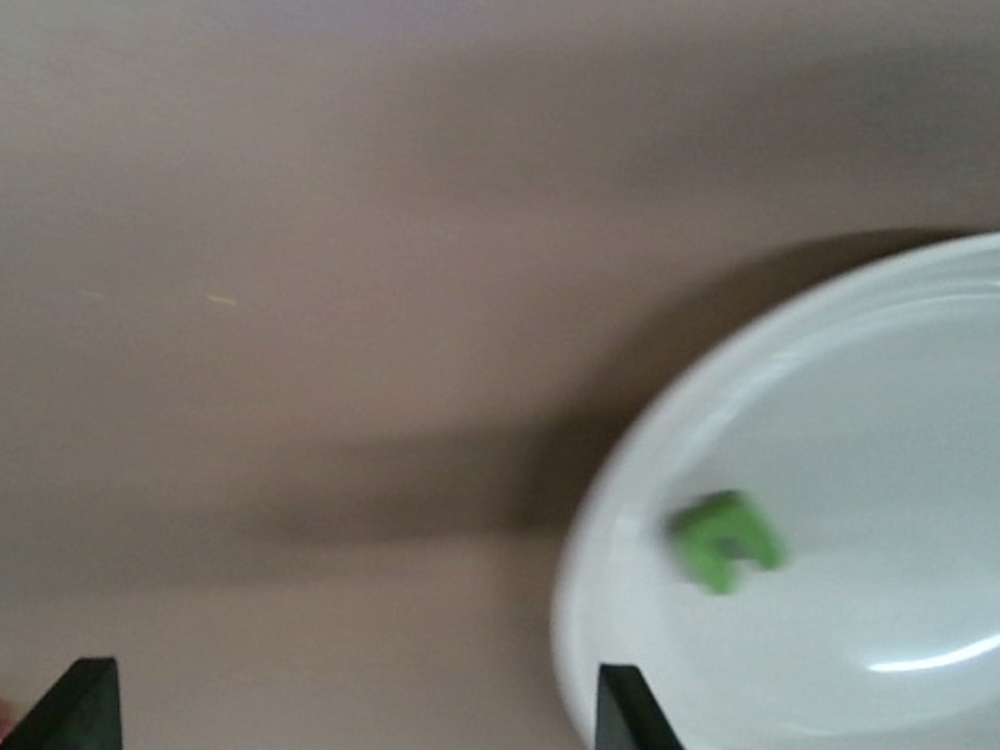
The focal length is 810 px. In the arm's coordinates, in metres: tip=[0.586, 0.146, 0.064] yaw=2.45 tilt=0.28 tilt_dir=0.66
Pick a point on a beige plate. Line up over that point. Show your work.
Beige plate: pixel (917, 405)
Spot straight below the gripper: (391, 507)
Gap right in the picture ≈ 0.132 m
Gap up in the picture ≈ 0.034 m
Picture right, in the arm's axes = (cos(yaw), sin(yaw)) = (cos(2.45), sin(2.45)) = (-0.770, 0.638)
Picture up, in the arm's axes = (-sin(yaw), cos(yaw)) = (-0.638, -0.770)
Move = gap right × picture right + gap up × picture up = 0.132 × (-0.770, 0.638) + 0.034 × (-0.638, -0.770) = (-0.123, 0.058) m
Target = tip + move = (0.586, 0.146) + (-0.123, 0.058) = (0.463, 0.204) m
Length of the move = √((-0.123)² + 0.058²) = 0.136 m
Already lined up (within 0.02 m)? 0.136 ≥ 0.02, so no
